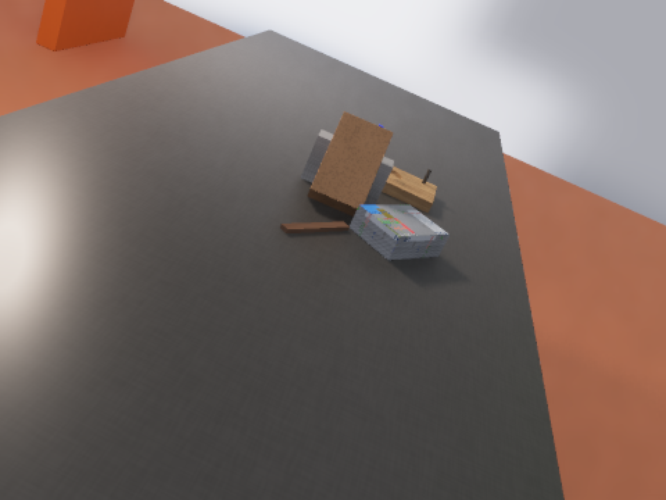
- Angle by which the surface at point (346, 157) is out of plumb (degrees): 41 degrees
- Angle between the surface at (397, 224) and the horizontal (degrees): 1 degree
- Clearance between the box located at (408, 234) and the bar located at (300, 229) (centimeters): 0.7 cm
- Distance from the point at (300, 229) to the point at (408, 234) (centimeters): 12.9 cm
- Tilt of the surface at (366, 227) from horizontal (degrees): 90 degrees
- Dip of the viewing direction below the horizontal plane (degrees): 24 degrees
